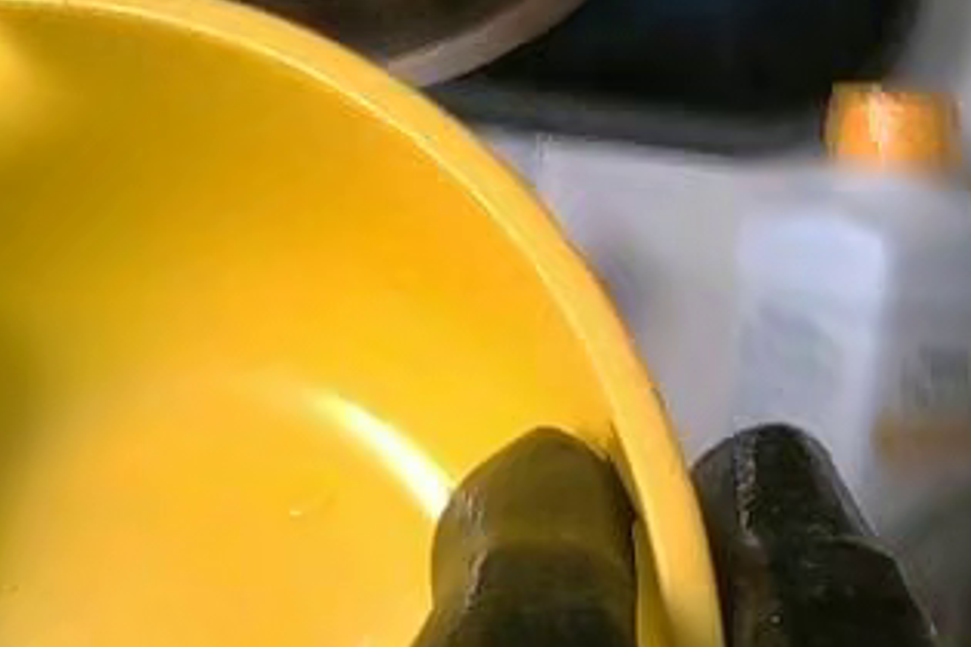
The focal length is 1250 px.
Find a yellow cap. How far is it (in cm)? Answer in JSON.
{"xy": [876, 127], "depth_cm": 39.0}
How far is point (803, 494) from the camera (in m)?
0.08
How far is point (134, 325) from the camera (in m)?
0.13
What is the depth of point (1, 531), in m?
0.14
